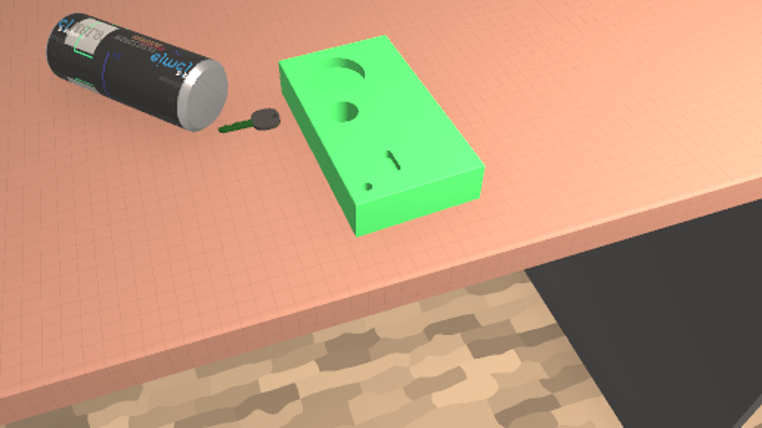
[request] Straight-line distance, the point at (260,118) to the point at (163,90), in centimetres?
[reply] 7.3cm.
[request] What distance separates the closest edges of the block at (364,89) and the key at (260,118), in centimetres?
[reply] 1.0cm.
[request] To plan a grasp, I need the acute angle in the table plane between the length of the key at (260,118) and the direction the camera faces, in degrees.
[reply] 69°.
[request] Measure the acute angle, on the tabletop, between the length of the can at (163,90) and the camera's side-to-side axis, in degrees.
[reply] 28°.
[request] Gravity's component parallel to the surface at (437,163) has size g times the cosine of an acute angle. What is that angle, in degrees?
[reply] 90°.
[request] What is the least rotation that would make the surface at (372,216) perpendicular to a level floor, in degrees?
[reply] 0°.
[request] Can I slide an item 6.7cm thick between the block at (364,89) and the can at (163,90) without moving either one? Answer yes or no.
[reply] No.
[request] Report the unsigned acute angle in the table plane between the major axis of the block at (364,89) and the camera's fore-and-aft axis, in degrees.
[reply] 24°.
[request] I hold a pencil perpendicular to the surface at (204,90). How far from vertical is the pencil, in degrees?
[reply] 90°.
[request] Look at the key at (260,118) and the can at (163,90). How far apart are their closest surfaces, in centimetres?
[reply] 0.6cm.
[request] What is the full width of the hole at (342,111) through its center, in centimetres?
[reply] 2.2cm.
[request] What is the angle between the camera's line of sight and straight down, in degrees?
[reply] 41°.
